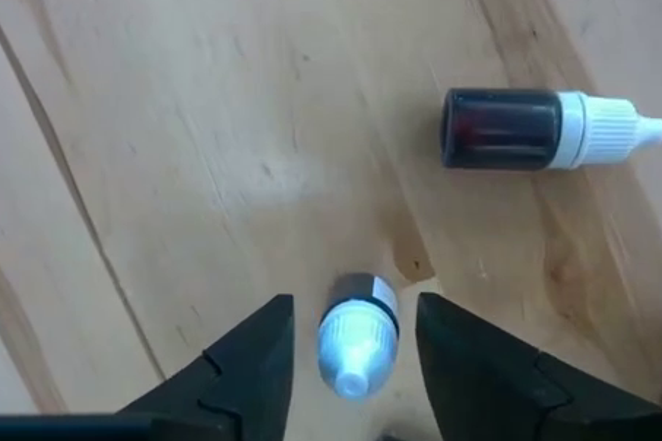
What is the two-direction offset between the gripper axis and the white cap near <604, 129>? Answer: 5 cm right, 4 cm up
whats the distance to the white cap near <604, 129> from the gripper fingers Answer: Around 7 cm
